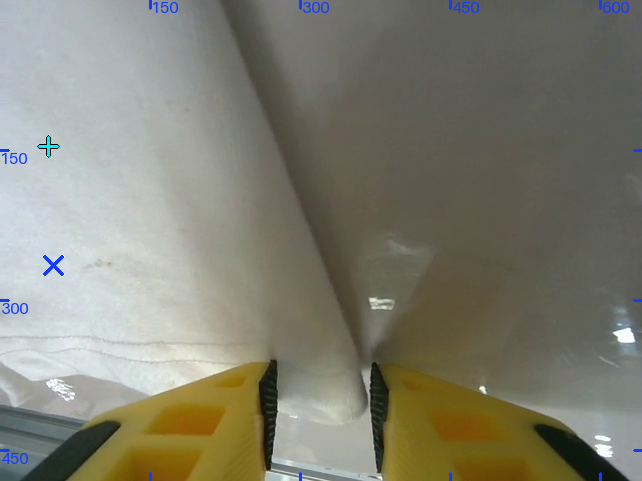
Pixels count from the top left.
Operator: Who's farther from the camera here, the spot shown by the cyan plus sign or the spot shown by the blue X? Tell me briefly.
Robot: Probably the spot shown by the blue X.
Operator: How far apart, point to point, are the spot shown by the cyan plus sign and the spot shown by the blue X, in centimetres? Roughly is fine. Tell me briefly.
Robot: I'd say 4 cm.
